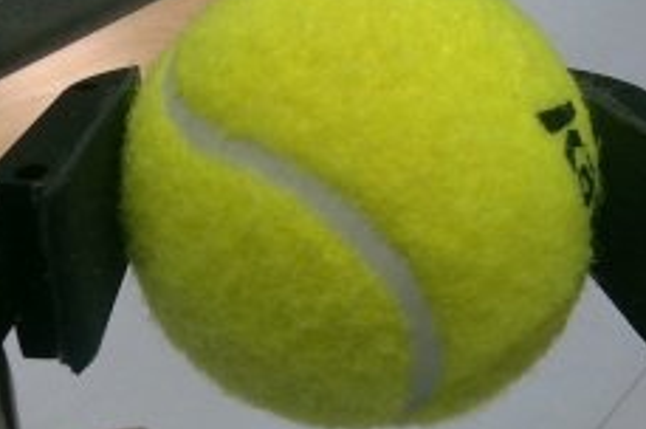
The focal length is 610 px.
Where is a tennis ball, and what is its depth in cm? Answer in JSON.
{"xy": [362, 153], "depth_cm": 7.2}
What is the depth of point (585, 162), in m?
0.084
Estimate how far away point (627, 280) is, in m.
0.090
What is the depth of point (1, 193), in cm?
7.5
